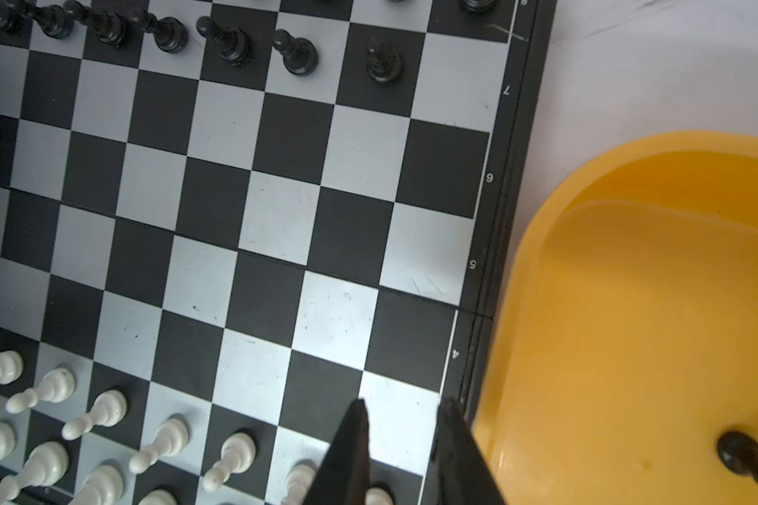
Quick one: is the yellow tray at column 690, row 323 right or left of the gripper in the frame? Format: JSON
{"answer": "right"}

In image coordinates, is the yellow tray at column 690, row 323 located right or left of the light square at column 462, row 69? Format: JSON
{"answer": "right"}

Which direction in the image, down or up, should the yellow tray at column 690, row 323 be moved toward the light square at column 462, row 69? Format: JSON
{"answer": "up"}

